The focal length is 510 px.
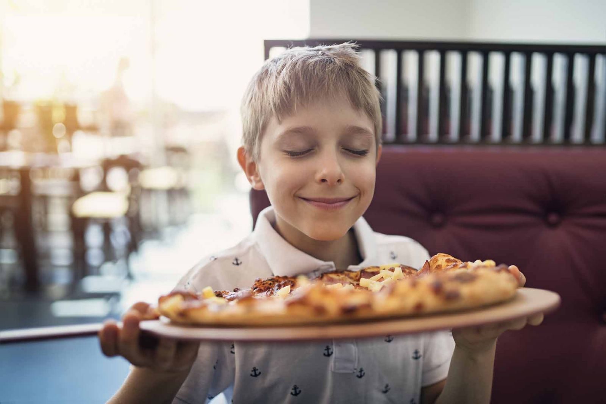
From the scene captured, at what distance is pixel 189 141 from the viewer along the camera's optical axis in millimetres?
6902

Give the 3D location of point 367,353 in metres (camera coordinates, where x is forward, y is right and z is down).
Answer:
(0.87, 0.11, 0.26)

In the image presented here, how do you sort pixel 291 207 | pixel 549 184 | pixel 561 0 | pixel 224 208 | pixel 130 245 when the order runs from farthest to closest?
pixel 224 208 > pixel 130 245 > pixel 561 0 > pixel 549 184 > pixel 291 207

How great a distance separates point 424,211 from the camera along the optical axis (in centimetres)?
113

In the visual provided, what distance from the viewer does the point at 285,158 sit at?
2.51 ft

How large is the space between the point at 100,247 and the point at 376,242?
3902 millimetres

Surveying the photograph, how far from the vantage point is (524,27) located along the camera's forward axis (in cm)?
292

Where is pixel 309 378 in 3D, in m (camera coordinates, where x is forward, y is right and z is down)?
(0.86, 0.01, 0.29)

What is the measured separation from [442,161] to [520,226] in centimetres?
22

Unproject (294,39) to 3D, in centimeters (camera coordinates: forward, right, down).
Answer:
(108, -2, -34)

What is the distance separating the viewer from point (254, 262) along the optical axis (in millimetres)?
922

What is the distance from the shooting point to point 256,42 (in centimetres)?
123

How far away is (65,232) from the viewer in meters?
5.38

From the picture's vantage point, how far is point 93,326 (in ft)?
3.36

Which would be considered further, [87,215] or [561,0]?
[87,215]

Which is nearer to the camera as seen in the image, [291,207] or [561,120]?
[291,207]

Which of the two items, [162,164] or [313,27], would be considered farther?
[162,164]

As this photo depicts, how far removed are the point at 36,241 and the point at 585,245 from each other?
407cm

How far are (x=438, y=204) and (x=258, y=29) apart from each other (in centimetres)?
336

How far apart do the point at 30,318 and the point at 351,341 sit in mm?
2841

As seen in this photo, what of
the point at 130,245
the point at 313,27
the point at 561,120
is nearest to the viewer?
the point at 561,120

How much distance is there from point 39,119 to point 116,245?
1.30 metres

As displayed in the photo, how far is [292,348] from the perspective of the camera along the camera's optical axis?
2.84 feet
